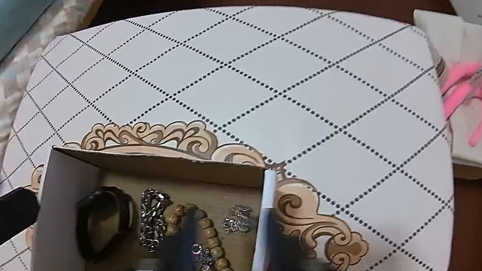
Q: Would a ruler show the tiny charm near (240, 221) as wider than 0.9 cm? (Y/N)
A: Y.
